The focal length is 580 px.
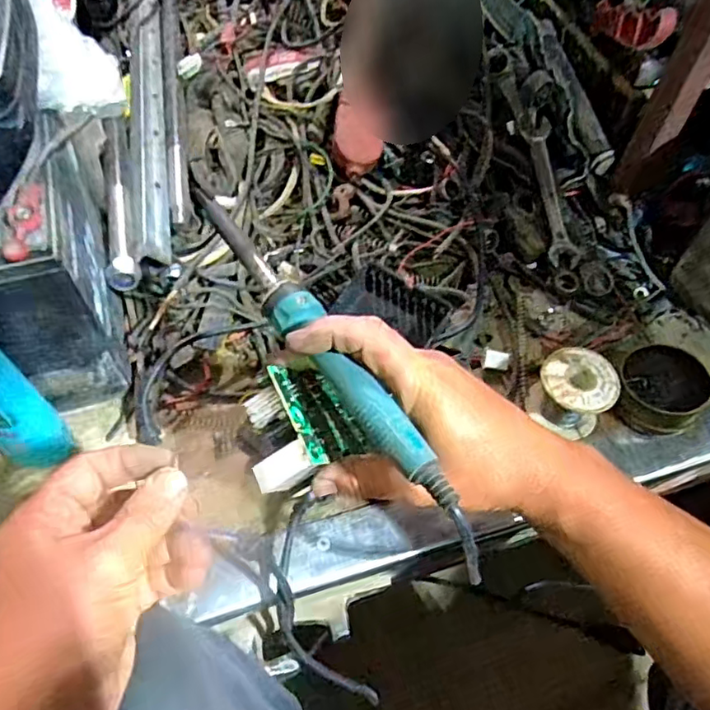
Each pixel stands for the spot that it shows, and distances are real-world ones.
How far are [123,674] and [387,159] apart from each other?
463 millimetres

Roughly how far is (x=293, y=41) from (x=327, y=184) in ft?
0.702

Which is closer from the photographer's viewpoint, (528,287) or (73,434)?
(73,434)

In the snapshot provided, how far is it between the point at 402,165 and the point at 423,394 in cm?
35.5

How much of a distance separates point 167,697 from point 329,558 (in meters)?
0.140

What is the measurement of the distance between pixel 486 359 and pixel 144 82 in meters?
0.436

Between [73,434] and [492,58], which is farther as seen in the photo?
[492,58]

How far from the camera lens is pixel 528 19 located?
571 mm

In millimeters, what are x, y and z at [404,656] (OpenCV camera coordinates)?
(54, 331, 640)

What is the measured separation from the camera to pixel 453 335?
1.537 ft

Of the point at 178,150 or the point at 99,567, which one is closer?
the point at 99,567

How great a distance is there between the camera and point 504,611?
2.195ft

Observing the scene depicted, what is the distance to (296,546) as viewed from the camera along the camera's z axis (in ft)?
1.295

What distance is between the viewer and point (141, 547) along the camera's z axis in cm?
25.7

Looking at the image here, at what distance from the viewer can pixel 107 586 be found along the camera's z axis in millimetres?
233

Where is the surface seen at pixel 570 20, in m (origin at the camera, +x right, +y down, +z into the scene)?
(0.211, -0.328, 0.570)

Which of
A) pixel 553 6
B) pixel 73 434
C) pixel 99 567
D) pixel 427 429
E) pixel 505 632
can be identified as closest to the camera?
pixel 99 567

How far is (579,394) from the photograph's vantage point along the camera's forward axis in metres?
0.408

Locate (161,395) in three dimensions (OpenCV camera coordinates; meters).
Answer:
(-0.150, 0.032, 0.453)

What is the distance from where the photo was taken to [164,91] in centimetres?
59.2

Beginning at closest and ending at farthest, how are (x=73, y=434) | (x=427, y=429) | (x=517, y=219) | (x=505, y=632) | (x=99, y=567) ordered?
(x=99, y=567) → (x=427, y=429) → (x=73, y=434) → (x=517, y=219) → (x=505, y=632)

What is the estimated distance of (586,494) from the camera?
10.91 inches

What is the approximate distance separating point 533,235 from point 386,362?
11.55 inches
